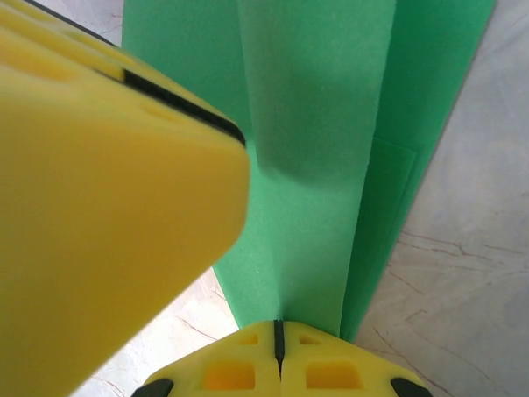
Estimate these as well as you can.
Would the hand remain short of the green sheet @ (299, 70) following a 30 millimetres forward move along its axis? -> nope
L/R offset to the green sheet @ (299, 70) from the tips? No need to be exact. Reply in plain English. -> Roughly 3 millimetres right.
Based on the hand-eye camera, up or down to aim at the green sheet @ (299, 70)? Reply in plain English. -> The gripper should go up.
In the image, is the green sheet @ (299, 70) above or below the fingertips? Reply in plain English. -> In the image, the green sheet @ (299, 70) is above the fingertips.
